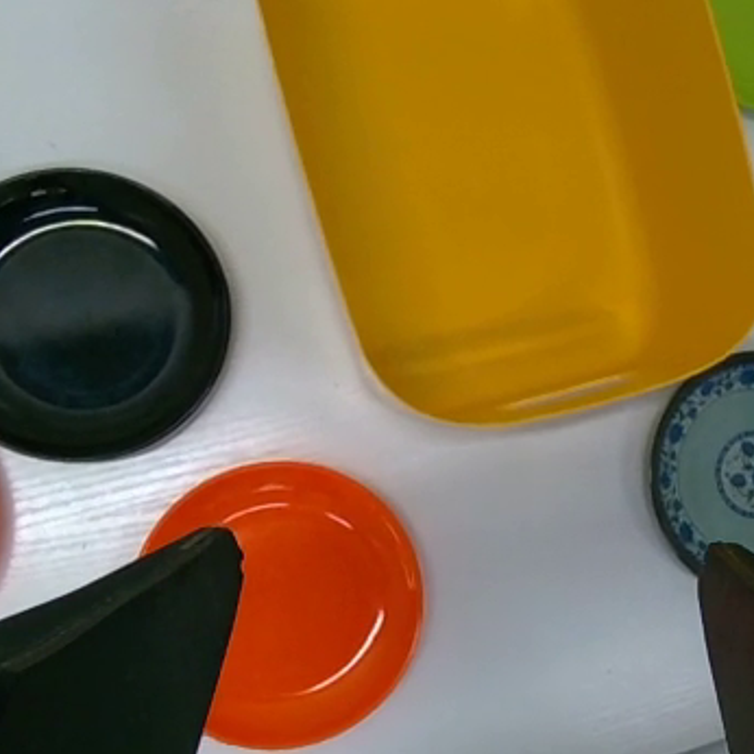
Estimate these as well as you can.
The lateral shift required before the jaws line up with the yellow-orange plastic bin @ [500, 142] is 0.3 centimeters right.
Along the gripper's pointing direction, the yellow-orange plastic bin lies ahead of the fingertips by 38.0 centimeters.
